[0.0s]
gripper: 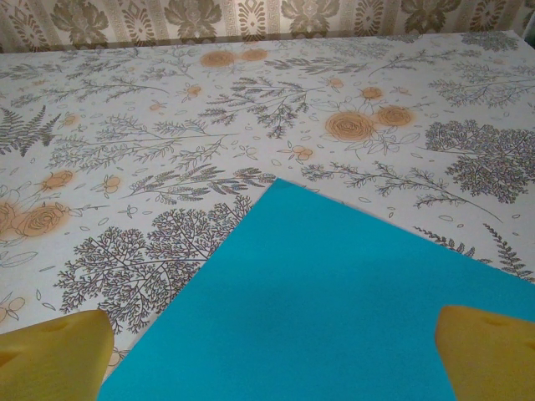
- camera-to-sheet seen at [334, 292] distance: 7.0 in
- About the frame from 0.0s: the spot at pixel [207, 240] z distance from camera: 8.1 in
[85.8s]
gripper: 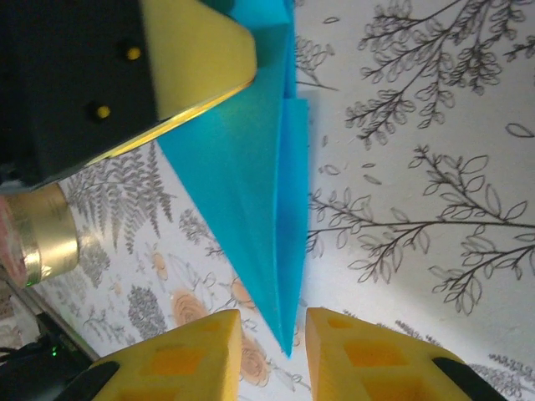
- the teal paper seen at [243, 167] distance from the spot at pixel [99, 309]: 9.6 in
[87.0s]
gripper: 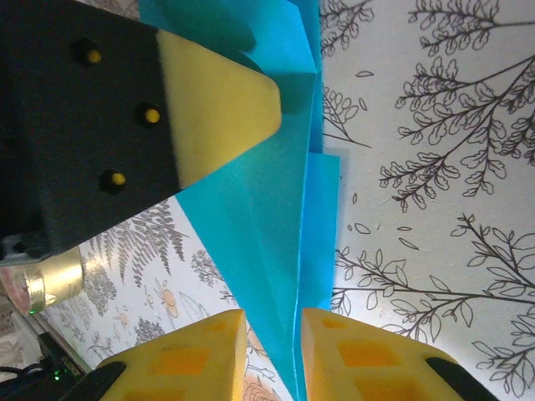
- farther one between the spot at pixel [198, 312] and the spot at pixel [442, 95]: the spot at pixel [198, 312]
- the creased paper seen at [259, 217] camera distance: 4.8 in
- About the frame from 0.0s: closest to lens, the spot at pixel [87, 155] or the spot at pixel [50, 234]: the spot at pixel [50, 234]
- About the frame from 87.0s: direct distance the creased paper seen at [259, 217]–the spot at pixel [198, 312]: 3.2 in
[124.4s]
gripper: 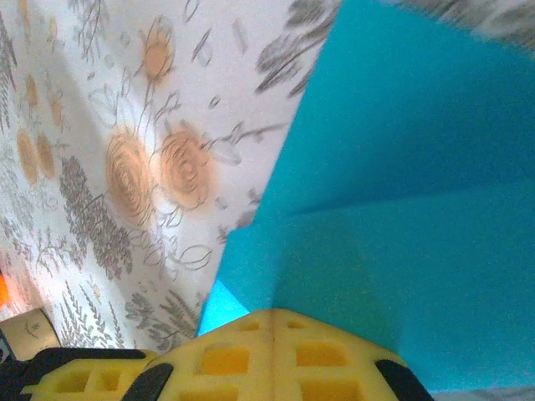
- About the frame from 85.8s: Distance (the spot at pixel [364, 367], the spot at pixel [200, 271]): 4.9 in
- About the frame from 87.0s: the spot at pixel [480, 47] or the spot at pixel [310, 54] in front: the spot at pixel [480, 47]
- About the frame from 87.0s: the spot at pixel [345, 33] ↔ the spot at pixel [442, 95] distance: 1.3 in
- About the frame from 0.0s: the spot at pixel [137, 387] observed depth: 6.0 in
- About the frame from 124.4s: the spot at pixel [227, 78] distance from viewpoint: 3.5 in
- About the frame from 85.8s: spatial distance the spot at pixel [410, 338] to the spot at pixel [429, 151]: 1.9 in
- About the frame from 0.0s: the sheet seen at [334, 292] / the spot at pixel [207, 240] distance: 3.3 in
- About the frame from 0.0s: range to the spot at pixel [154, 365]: 6.2 in
